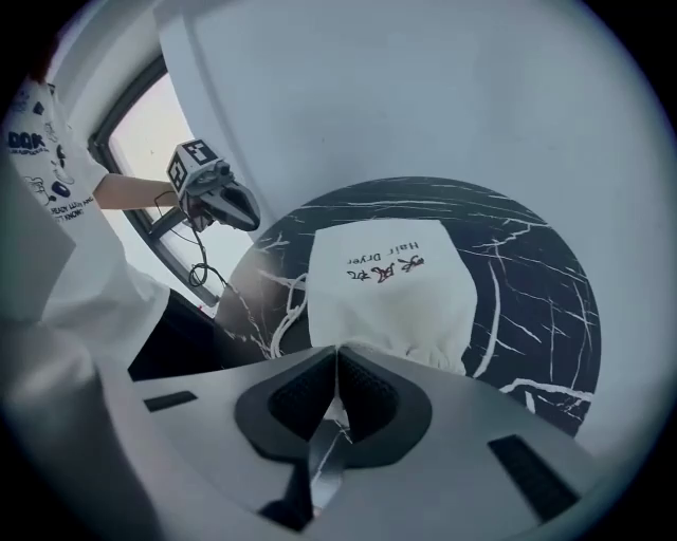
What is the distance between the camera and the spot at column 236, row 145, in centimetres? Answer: It's about 41.7 centimetres away.
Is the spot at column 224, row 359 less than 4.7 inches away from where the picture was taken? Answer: Nope.
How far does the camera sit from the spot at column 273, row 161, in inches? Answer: The camera is 19.4 inches from the spot at column 273, row 161.
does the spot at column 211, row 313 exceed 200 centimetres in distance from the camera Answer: Nope.
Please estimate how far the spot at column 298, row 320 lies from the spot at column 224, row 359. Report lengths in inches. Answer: About 5.4 inches, straight-line.
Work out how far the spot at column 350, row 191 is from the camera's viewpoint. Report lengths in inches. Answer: The camera is 21.4 inches from the spot at column 350, row 191.
